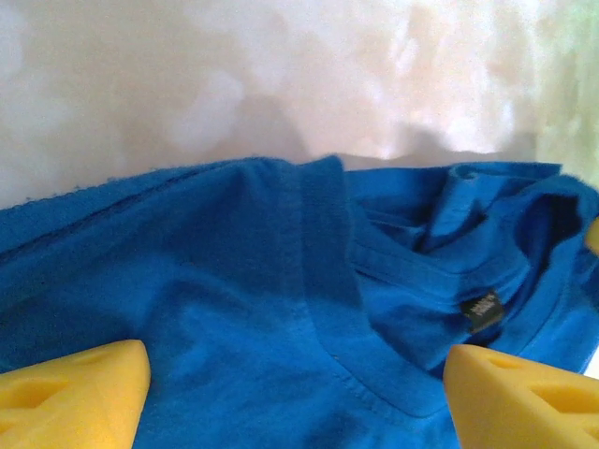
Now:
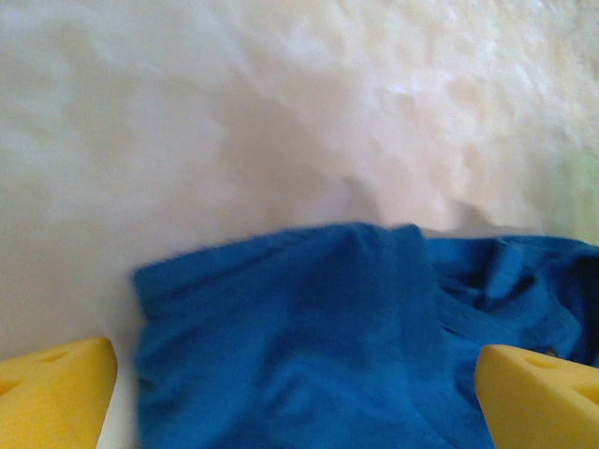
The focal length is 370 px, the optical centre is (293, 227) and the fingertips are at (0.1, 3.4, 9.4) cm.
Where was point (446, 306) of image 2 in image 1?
[375, 250]
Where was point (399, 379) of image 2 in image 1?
[307, 334]
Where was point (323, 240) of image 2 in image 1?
[200, 183]
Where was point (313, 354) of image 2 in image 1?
[203, 312]
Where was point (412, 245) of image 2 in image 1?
[322, 187]
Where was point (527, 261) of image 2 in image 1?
[481, 196]
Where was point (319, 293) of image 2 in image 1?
[202, 247]
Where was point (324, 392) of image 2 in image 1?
[221, 347]
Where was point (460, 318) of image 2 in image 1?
[389, 264]
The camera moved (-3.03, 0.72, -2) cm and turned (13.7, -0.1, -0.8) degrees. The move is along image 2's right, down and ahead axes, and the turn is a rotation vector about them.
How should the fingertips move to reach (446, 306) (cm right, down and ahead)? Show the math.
In image 1: (375, 250)
Lens distortion: small
With the camera's turn undone = (375, 250) rotated by (-13.7, 0.1, 0.8) degrees = (378, 343)
Disparity in x = 378 - 446 = -68 px
Pixels from centre = 378 - 293 = 85 px
Depth = (focal length × move right - pixels from centre × move ahead) / disparity = (370 × (-3.03) - 85 × (-2)) / (-68) = (-1121.1 - (-170)) / (-68) = -951.1 / (-68) = 14.0 cm
Right of the camera = (x - centre x) × depth / focal length = (446 - 293) × 14.0 / 370 = 5.8 cm
Down from the camera = (y - centre y) × depth / focal length = (306 - 227) × 14.0 / 370 = 3.0 cm
From the fingertips = (right, down, depth) - fingertips = (5.8, 3.0, 14.0) - (0.1, 3.4, 9.4) = (5.7, -0.4, 4.6) cm
Would closing now pinch that exact spot? no
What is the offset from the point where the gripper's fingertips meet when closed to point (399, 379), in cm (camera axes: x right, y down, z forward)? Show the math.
In image 1: (307, 334)
Lens distortion: small
With the camera's turn undone = (307, 334) rotated by (-13.7, 0.1, 0.8) degrees = (307, 439)
Disparity in x = 307 - 399 = -92 px
Pixels from centre = 307 - 293 = 14 px
Depth = (focal length × move right - pixels from centre × move ahead) / disparity = (370 × (-3.03) - 14 × (-2)) / (-92) = (-1121.1 - (-28)) / (-92) = -1093.1 / (-92) = 11.9 cm
Right of the camera = (x - centre x) × depth / focal length = (399 - 293) × 11.9 / 370 = 3.4 cm
Down from the camera = (y - centre y) × depth / focal length = (379 - 227) × 11.9 / 370 = 4.9 cm
From the fingertips = (right, down, depth) - fingertips = (3.4, 4.9, 11.9) - (0.1, 3.4, 9.4) = (3.3, 1.5, 2.5) cm
Would closing now pinch that exact spot? no
